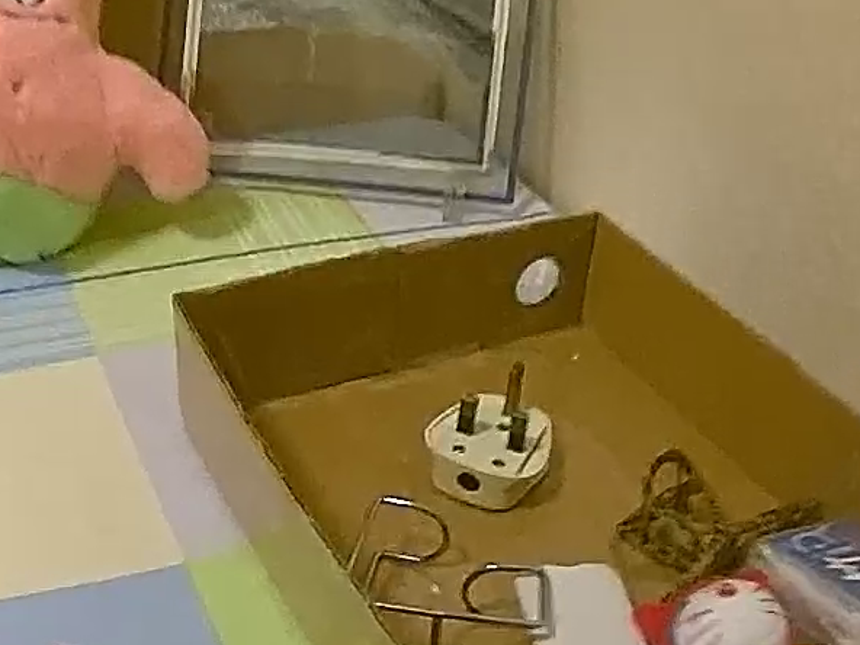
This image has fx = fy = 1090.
Pushing the white plug away from the pink star plush: right or left, camera view?
right
If the image is cropped to the columns between its right edge and the pink star plush's center, is the white plug's center inside the crop?
yes
